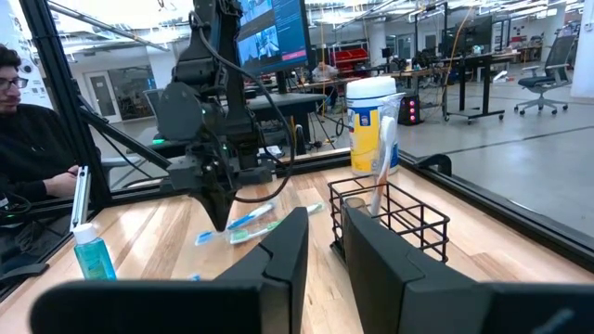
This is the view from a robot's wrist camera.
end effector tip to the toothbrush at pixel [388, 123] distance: 0.258 meters
